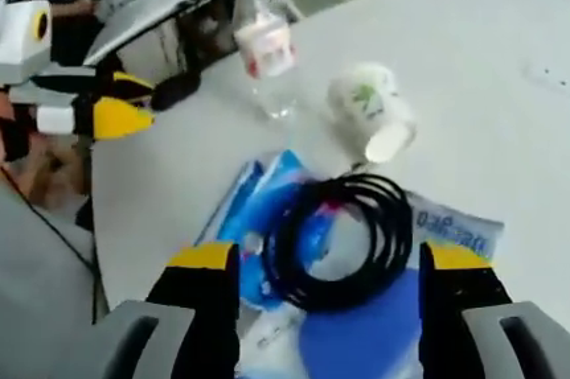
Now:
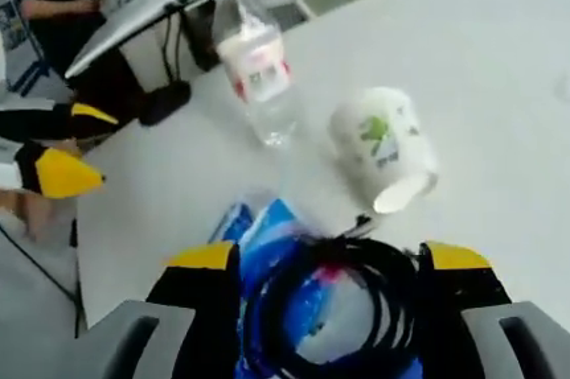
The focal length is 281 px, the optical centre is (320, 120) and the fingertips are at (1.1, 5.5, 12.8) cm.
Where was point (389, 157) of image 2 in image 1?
[376, 112]
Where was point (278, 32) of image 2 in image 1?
[285, 22]
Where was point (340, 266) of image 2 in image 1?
[341, 202]
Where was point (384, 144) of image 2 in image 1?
[371, 103]
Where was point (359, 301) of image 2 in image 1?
[357, 228]
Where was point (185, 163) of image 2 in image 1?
[200, 136]
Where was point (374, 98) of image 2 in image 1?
[365, 70]
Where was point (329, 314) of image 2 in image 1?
[334, 241]
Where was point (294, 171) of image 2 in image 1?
[297, 135]
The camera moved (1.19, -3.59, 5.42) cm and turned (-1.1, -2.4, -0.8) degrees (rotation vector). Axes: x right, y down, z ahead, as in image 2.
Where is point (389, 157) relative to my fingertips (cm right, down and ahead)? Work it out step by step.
Same point in image 1: (376, 112)
Lens distortion: small
With the camera's turn undone = (376, 112) rotated by (1.1, 2.4, 0.8) degrees = (389, 107)
Disparity in y = 107 - 157 = -50 px
Pixels from centre = 107 - 120 = -13 px
Depth = (focal length * move down - pixels from centre * move ahead) / disparity = (281 * (-3.59) - (-13) * 5.42) / (-50) = (-1008.79 - (-70.46)) / (-50) = -938.33 / (-50) = 18.8 cm
Right of the camera ~ 4.7 cm
Down from the camera ~ 2.6 cm
Offset = (right, down, depth) - fingertips = (4.7, 2.6, 18.8) - (1.1, 5.5, 12.8) = (3.6, -2.9, 6.0) cm
Between the fingers? no
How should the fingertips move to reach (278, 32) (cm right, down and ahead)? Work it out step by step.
Same point in image 1: (285, 22)
Lens distortion: small
With the camera's turn undone = (285, 22) rotated by (1.1, 2.4, 0.8) degrees = (298, 16)
Disparity in x = 298 - 278 = 20 px
Pixels from centre = 298 - 320 = -22 px
Depth = (focal length * move right - pixels from centre * move ahead) / disparity = (281 * 1.19 - (-22) * 5.42) / 20 = (334.39 - (-119.24)) / 20 = 453.63 / 20 = 22.7 cm
Right of the camera ~ -3.6 cm
Down from the camera ~ -7.4 cm
Offset = (right, down, depth) - fingertips = (-3.6, -7.4, 22.7) - (1.1, 5.5, 12.8) = (-4.7, -12.9, 9.9) cm
Between the fingers? no
